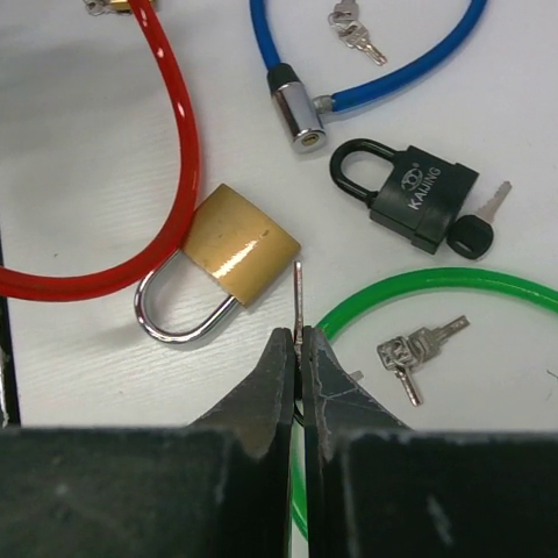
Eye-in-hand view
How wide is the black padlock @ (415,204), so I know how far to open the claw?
Approximately 5.3 cm.
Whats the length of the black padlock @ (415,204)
Approximately 8.9 cm.
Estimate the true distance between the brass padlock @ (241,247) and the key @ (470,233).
Approximately 14.2 cm.
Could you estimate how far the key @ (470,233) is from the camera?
Approximately 31.3 cm.
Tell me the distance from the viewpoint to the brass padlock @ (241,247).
Approximately 30.0 cm.
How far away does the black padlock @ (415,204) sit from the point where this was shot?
Approximately 29.9 cm.
